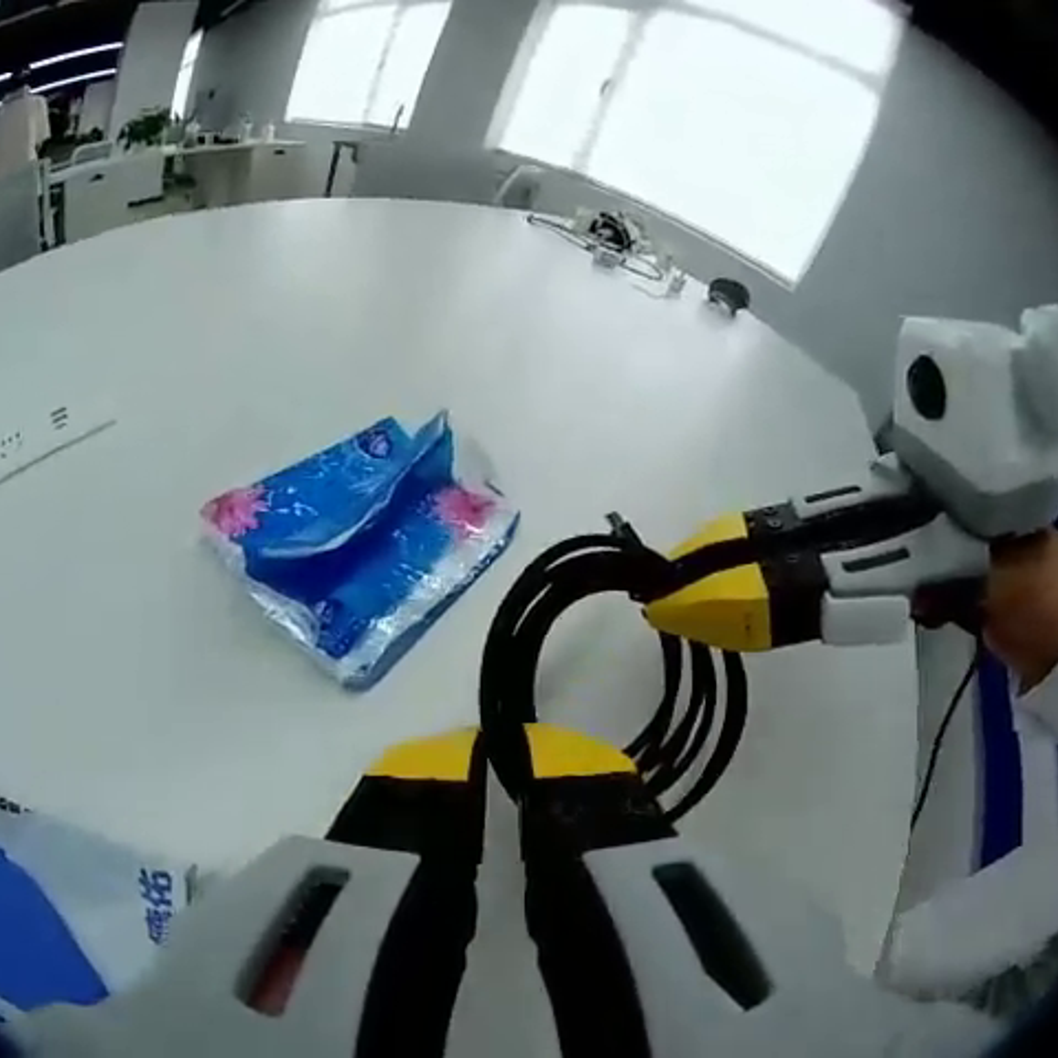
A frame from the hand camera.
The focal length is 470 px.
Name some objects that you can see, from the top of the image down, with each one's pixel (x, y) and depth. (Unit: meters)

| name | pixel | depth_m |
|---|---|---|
| small black round object | [732, 294] | 1.062 |
| blue plastic package | [355, 547] | 0.188 |

